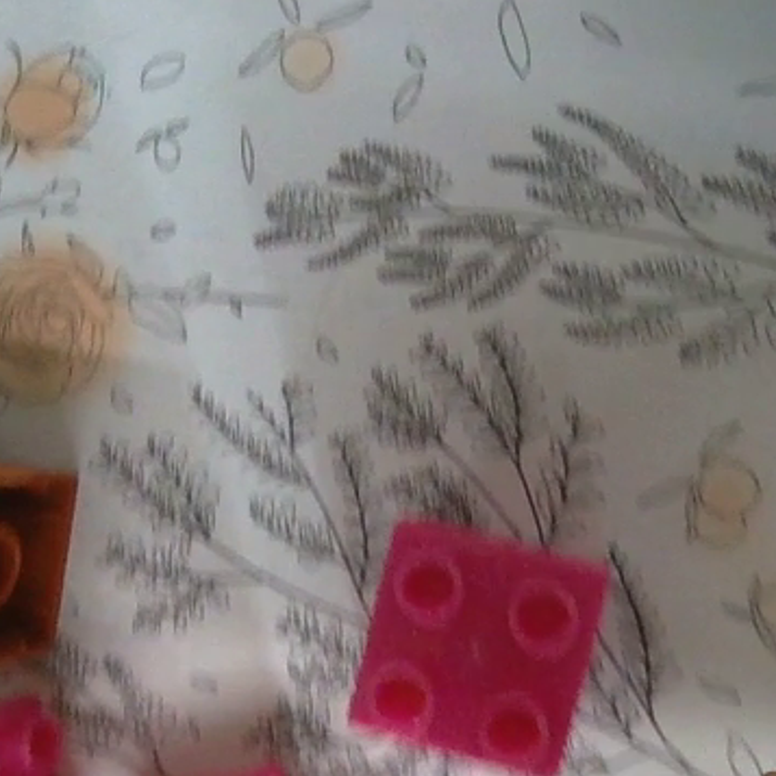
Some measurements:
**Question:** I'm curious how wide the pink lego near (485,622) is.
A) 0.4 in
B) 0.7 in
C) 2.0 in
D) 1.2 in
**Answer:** D

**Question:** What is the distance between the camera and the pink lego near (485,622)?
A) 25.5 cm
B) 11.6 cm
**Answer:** B

